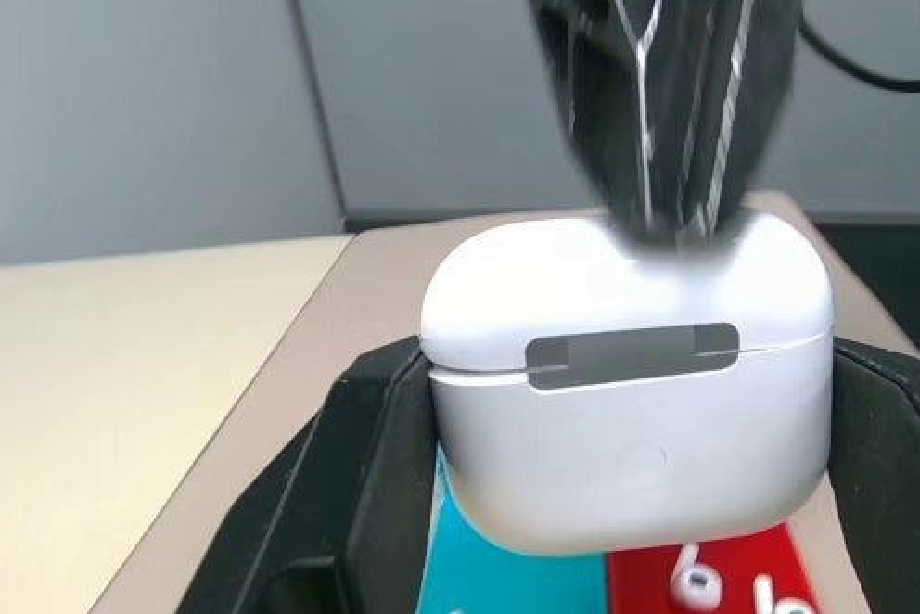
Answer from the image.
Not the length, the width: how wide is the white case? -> 1.9 inches
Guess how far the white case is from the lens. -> 3.4 inches
